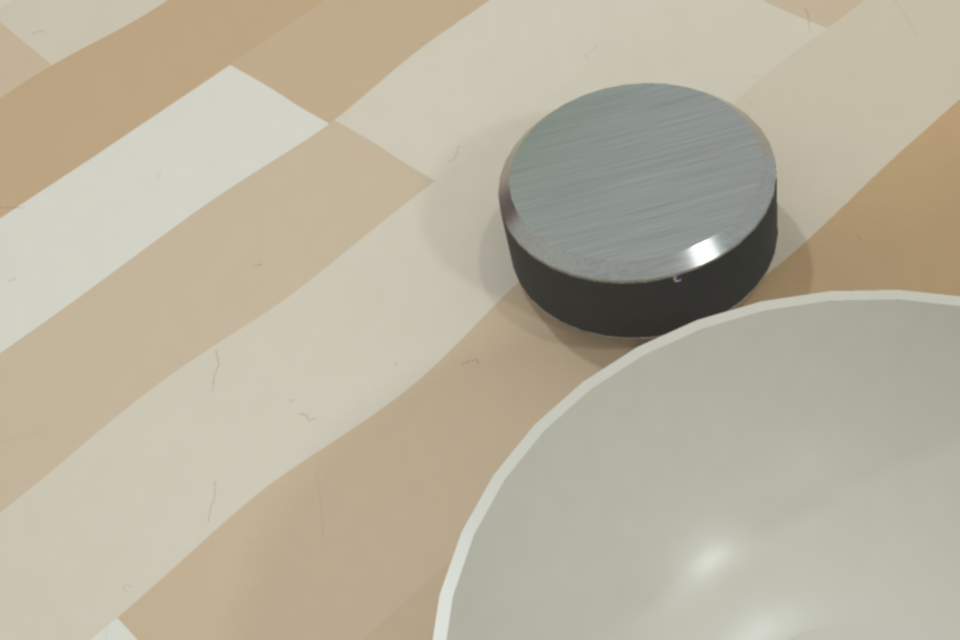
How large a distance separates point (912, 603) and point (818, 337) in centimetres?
7.2

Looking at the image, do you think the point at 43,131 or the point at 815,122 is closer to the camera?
the point at 815,122

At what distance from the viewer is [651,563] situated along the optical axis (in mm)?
363

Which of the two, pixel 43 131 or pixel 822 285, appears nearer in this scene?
pixel 822 285

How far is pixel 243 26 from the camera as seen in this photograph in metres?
0.576

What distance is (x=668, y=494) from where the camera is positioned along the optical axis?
36.6 centimetres

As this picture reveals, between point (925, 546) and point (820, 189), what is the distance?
0.466 feet

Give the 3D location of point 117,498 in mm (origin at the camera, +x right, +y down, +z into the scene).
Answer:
(-109, 54, 432)

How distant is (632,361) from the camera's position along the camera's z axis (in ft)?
1.139

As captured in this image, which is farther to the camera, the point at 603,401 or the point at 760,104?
the point at 760,104

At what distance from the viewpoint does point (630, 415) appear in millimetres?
355

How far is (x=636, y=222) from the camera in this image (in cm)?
42.1

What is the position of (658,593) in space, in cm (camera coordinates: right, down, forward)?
(4.5, 6.9, 36.3)

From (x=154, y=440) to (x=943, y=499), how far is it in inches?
9.19

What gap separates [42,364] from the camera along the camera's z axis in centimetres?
47.4

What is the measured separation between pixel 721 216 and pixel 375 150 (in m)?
0.148

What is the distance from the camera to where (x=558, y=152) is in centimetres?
44.6
